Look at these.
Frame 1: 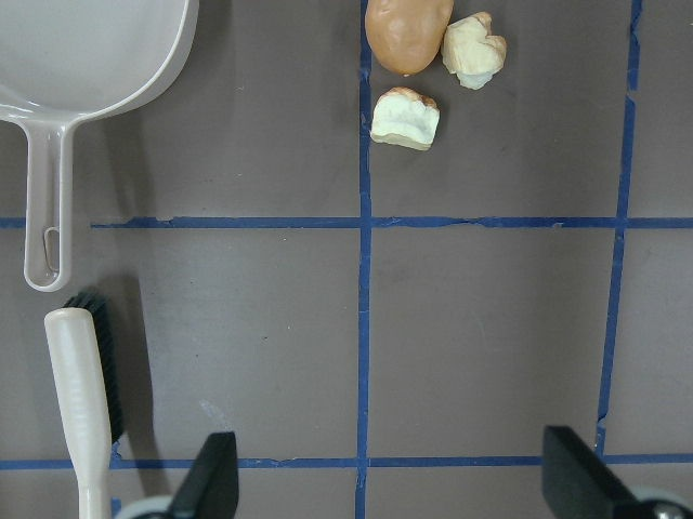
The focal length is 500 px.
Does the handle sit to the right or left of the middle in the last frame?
left
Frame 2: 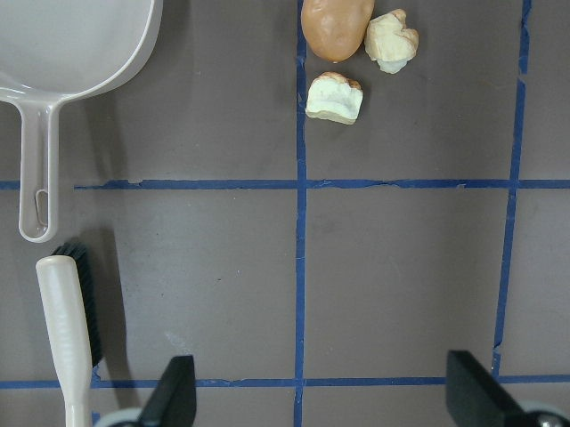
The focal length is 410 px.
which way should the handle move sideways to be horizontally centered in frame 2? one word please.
right
